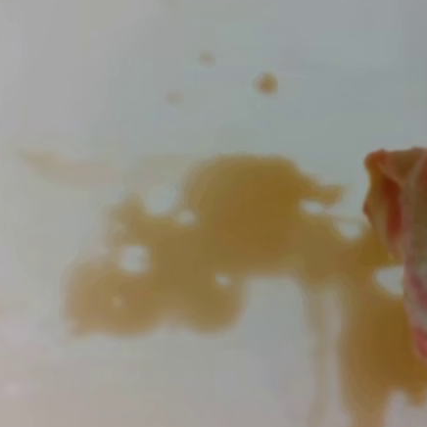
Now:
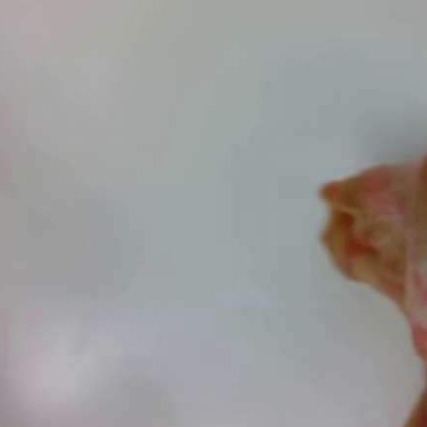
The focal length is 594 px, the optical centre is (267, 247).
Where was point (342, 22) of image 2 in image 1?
out of view
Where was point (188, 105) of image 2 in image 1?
out of view
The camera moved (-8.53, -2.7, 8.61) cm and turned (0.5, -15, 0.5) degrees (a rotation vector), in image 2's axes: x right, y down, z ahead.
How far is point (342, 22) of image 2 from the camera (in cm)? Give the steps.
In image 1: out of view, so can't triangulate
Depth by eye ≈ 18.6 cm
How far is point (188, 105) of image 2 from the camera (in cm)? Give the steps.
In image 1: out of view, so can't triangulate
Depth by eye ≈ 20.9 cm
